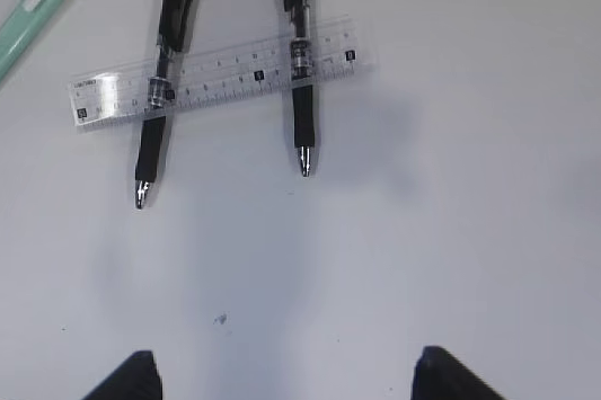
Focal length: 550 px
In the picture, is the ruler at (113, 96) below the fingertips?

No.

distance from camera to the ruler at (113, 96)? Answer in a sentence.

The picture puts the ruler at (113, 96) at a depth of 306 millimetres.

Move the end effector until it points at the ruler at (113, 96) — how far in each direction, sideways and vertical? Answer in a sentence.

To point right at the ruler at (113, 96), I need to shift 89 millimetres to the left and 23 millimetres up.

